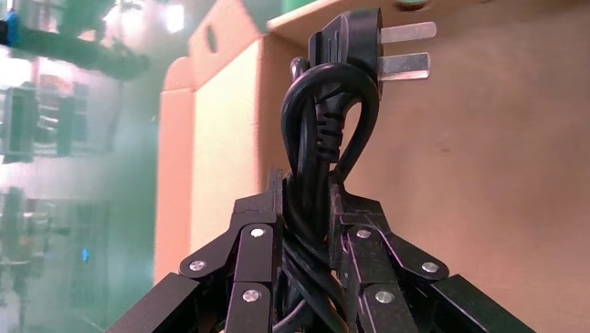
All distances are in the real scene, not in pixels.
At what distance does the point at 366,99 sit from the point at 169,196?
1.023 ft

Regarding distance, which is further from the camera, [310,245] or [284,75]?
[284,75]

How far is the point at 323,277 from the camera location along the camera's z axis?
0.484 ft

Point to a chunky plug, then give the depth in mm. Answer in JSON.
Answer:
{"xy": [359, 34], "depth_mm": 141}

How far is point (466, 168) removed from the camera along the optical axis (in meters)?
0.223

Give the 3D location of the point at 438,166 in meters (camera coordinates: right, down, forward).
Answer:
(0.083, 0.000, 0.233)

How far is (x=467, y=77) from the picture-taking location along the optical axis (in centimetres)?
22.6

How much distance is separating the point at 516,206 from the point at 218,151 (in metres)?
0.238

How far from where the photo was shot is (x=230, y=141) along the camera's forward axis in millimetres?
341

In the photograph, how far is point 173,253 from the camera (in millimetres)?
397

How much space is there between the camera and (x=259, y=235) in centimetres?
11.9

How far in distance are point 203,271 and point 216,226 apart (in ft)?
0.821

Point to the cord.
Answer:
[323, 140]

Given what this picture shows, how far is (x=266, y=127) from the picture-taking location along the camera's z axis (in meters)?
0.296

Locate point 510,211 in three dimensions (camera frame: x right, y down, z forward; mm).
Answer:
(111, 23, 207)

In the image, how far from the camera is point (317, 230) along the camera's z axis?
0.153m

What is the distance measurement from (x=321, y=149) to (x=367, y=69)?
3.3 centimetres

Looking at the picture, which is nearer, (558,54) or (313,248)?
(313,248)

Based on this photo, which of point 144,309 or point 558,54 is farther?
point 558,54
